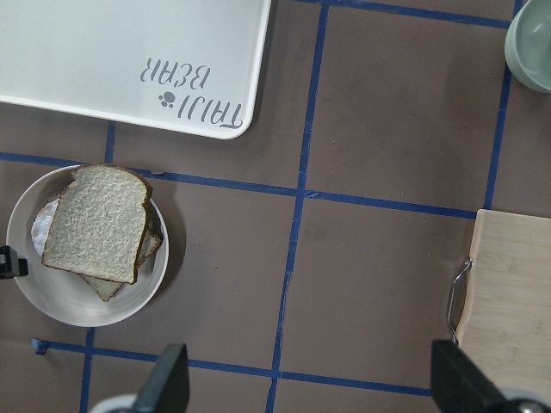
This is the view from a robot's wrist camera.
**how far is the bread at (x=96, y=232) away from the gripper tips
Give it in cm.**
Approximately 38.0 cm.

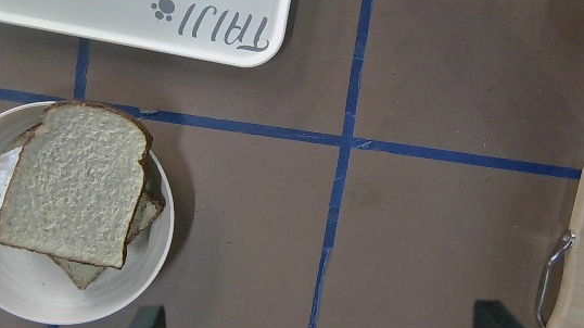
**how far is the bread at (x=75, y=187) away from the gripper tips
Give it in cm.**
Approximately 31.9 cm.

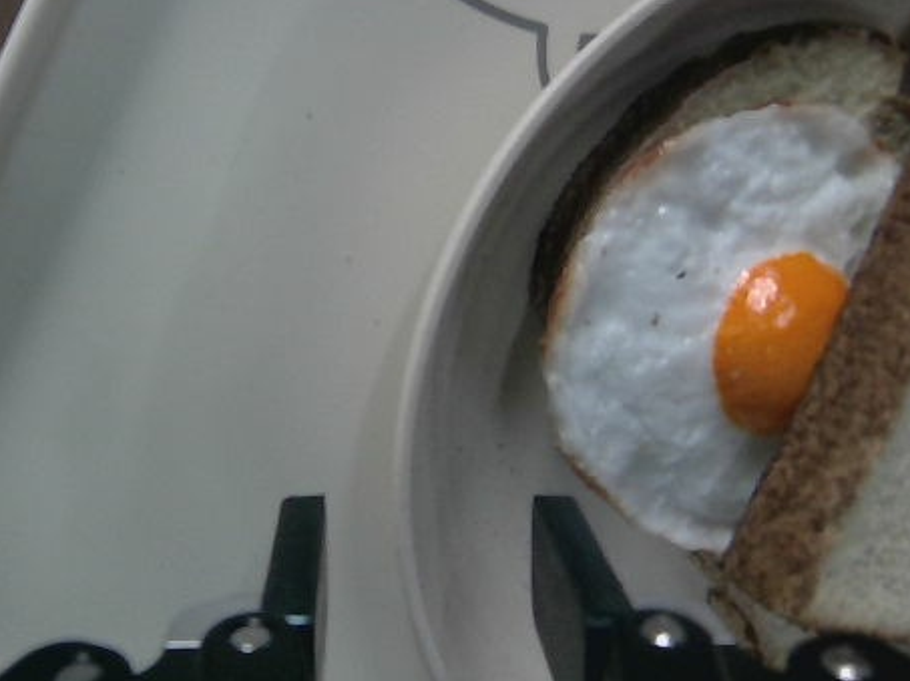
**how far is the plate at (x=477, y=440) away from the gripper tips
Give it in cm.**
Approximately 5.2 cm.

